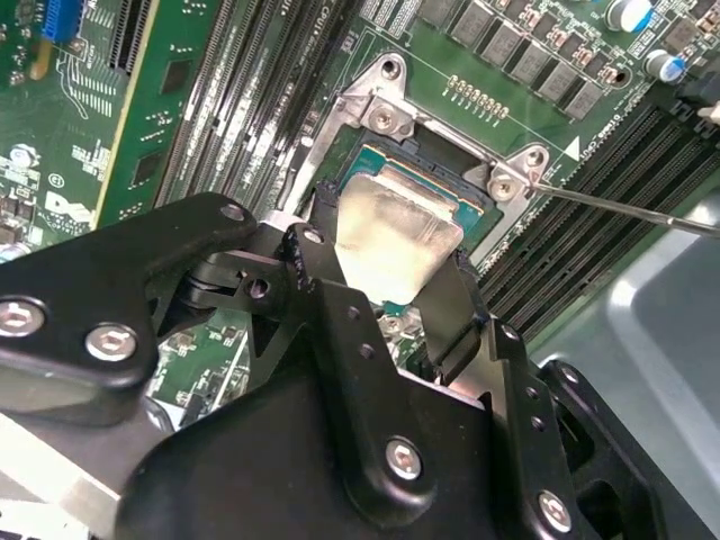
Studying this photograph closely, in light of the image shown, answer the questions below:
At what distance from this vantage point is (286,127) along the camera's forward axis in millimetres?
141

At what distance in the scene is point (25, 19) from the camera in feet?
0.36

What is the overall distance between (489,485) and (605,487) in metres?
0.04

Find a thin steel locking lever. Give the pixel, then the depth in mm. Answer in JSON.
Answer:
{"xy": [613, 207], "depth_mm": 116}

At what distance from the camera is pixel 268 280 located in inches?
4.13

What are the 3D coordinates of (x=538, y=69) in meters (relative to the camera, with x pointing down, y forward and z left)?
(-0.057, 0.126, -0.051)

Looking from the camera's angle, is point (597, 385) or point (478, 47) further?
point (597, 385)

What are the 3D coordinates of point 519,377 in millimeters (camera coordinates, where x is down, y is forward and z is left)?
(24, 97, -35)

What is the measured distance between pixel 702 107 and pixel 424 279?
94 millimetres

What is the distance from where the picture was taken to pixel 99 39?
128 mm

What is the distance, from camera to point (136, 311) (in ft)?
0.22

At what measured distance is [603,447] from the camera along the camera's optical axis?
9.5 centimetres

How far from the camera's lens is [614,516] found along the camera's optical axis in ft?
0.29

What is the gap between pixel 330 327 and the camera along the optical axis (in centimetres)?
8.0

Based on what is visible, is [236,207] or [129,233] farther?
[236,207]

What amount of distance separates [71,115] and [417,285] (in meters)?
0.13

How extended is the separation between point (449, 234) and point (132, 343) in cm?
10.5

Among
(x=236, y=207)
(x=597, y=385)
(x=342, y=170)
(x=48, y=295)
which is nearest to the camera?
(x=48, y=295)
